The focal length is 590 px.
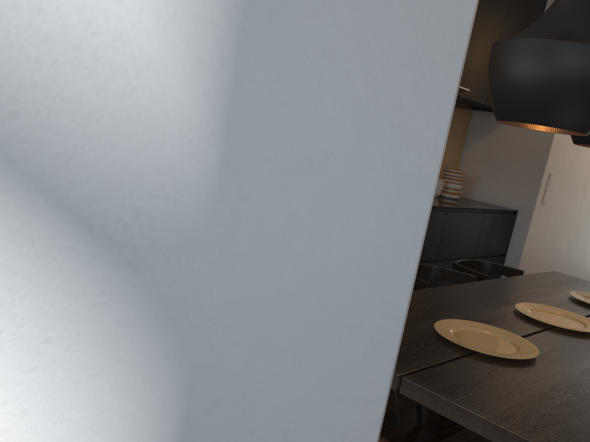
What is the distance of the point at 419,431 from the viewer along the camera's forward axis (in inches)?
106

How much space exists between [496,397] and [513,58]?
0.97 m

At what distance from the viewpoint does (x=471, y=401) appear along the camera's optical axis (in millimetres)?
1478

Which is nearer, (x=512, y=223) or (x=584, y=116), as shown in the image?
(x=584, y=116)

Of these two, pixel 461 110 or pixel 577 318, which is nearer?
pixel 577 318

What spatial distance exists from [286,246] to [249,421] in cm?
7

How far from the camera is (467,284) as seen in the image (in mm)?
2878

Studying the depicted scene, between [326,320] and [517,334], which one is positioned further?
[517,334]

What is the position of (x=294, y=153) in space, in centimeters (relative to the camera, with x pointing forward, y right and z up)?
(21, 0, 2)

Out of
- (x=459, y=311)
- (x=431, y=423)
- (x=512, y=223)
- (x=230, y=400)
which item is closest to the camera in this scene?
(x=230, y=400)

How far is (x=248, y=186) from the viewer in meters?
0.20

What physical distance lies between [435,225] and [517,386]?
9.49 feet

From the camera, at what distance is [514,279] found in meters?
3.20

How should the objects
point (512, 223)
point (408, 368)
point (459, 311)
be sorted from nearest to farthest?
point (408, 368) → point (459, 311) → point (512, 223)

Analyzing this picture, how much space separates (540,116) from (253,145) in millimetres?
1719

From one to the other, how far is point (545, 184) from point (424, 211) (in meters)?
5.57

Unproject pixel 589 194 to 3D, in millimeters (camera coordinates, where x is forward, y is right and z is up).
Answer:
(6255, 3148, 285)

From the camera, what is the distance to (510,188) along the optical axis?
18.0 feet

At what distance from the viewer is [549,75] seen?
167cm

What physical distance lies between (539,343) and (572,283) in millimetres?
1494

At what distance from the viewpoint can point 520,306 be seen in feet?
8.35

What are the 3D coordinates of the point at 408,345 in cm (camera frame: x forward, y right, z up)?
(183, 36, -39)

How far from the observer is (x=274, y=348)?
230 millimetres
